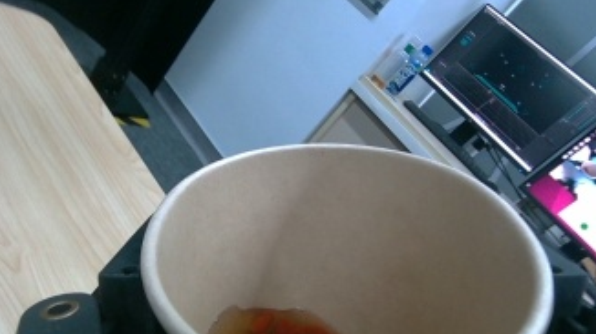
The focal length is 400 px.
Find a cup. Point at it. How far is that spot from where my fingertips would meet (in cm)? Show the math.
Where the fingertips would meet: at (319, 225), depth ≈ 11.2 cm
Cup: at (351, 234), depth ≈ 11.4 cm
Ahead = object depth - fingertip depth = 11.4 - 11.2 = 0.2 cm
Right of the fingertips ≈ 1.0 cm
Down from the fingertips ≈ 0.3 cm
Straight-line distance = √(ahead² + right² + down²) = √(0.2² + 1.0² + 0.3²) = 1.1 cm
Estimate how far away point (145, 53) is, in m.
1.567
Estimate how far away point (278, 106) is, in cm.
155.4
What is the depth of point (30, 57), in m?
0.494
